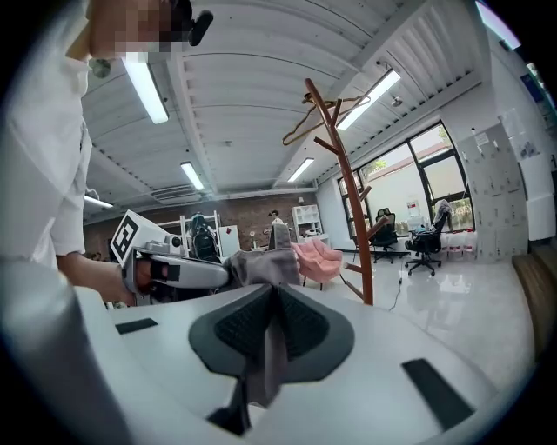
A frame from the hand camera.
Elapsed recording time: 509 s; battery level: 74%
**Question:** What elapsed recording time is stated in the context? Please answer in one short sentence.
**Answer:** The elapsed recording time is 509 s.

**Question:** How far does the camera sit from the coat stand at pixel [355, 195]? In m, please. Reply in plain English.
**Answer:** It's about 0.37 m away.

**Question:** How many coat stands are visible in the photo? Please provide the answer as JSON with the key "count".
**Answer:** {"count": 1}

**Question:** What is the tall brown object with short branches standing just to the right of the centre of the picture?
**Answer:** It is a wooden coat stand.

**Question:** How far back from the lens is the spot at [211, 187]? In m, please. Reply in plain English.
**Answer:** Its depth is about 3.78 m.

**Question:** What is the direct line distance between the spot at [211, 187] and the coat stand at pixel [355, 195]? In m, please. Reply in plain English.
**Answer:** That's roughly 4.26 m.

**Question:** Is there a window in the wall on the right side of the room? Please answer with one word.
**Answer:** Yes

